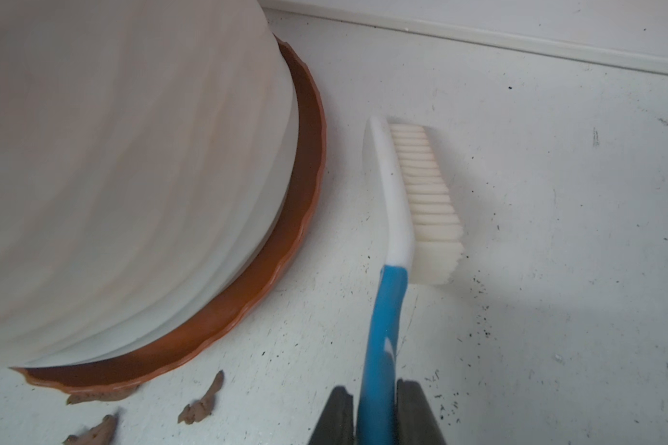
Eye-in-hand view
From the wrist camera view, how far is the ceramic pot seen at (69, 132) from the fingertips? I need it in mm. My estimate: 100 millimeters.
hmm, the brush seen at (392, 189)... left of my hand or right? Right for the brush seen at (392, 189).
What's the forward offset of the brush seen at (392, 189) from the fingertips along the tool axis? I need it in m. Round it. About 0.07 meters, forward only.
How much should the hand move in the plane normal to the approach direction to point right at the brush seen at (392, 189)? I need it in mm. It's 15 millimeters to the right and 31 millimeters up.
